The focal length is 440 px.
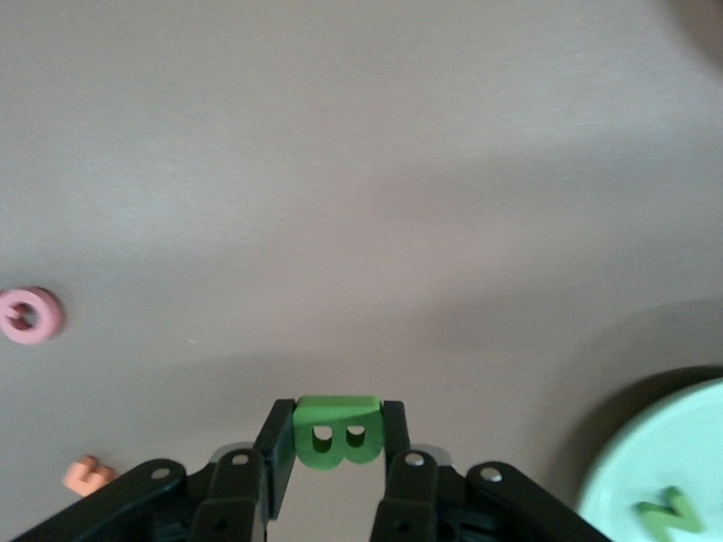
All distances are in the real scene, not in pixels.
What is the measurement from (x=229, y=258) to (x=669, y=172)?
0.817ft

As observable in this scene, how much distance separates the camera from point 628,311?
254mm

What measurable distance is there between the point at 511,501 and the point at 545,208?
0.182 meters

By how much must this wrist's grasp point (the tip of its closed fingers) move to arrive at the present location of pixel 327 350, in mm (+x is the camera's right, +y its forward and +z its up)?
(-12, 96, 18)

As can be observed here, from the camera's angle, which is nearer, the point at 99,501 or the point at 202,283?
the point at 99,501

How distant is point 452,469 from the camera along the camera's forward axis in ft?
0.398

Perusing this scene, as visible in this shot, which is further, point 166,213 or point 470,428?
point 470,428

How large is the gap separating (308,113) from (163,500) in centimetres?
19.3

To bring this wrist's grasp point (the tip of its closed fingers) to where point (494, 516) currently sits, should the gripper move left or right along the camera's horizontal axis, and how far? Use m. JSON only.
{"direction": "right", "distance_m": 0.040}

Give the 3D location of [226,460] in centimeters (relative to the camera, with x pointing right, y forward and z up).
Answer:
(-3.7, 11.7, -5.0)

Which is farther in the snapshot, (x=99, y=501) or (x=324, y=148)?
(x=324, y=148)

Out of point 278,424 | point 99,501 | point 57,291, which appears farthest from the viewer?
point 57,291

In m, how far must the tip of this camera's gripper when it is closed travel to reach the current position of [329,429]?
0.005

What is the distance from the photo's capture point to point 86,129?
23.7 cm

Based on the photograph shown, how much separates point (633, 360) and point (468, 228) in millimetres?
130

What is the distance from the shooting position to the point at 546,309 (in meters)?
0.254

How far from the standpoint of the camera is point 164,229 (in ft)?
0.811

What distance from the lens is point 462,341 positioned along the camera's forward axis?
258 mm

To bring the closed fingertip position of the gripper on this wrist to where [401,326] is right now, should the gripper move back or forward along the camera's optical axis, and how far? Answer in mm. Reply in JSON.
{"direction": "forward", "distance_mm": 93}

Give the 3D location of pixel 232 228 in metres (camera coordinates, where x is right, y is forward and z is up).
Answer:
(-0.075, 0.247, 0.027)

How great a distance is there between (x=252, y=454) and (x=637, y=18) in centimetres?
27.0

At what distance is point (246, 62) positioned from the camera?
0.229 m

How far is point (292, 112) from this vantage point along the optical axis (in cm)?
23.4

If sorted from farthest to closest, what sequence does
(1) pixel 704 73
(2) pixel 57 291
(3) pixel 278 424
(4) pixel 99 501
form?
1. (2) pixel 57 291
2. (1) pixel 704 73
3. (3) pixel 278 424
4. (4) pixel 99 501

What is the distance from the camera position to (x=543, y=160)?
0.237 meters

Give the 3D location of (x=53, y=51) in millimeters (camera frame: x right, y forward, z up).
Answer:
(-164, 229, 118)

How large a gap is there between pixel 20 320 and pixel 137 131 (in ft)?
0.438
